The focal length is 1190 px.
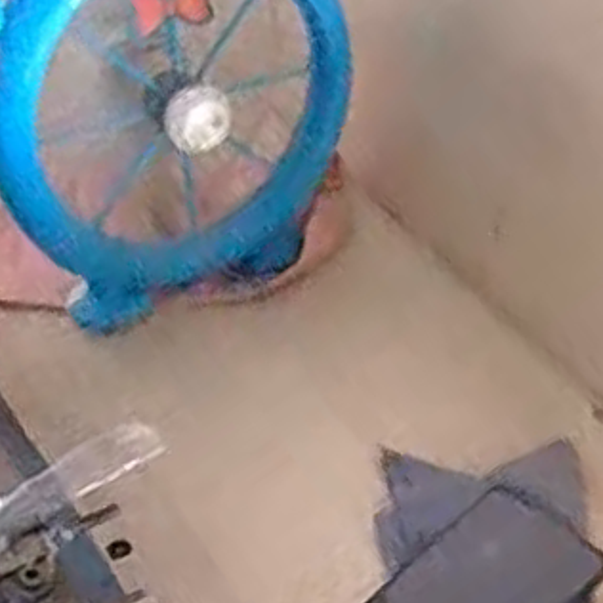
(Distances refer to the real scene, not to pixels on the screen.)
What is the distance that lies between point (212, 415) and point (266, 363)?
5.0 centimetres

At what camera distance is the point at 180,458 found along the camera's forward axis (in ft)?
2.312

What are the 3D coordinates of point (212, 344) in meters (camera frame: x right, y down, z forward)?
(-0.057, 0.028, 0.766)

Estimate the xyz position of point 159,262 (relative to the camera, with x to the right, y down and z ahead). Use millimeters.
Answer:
(-92, -25, 767)

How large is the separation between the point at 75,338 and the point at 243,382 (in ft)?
0.372

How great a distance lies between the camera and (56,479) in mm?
438

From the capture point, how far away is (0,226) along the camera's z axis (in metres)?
0.854

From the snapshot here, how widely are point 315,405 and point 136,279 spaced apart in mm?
143

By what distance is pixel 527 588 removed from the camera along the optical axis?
579mm

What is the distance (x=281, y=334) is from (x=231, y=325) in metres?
0.033

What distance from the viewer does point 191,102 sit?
68.7 centimetres

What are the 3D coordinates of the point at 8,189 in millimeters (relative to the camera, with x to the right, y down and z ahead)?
(-169, -64, 692)

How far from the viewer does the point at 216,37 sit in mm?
713

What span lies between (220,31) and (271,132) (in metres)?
0.170

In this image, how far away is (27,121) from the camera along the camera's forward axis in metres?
0.668

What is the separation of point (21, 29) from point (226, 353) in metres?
0.238

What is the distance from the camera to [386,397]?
734 mm

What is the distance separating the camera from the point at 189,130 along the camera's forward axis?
0.694m
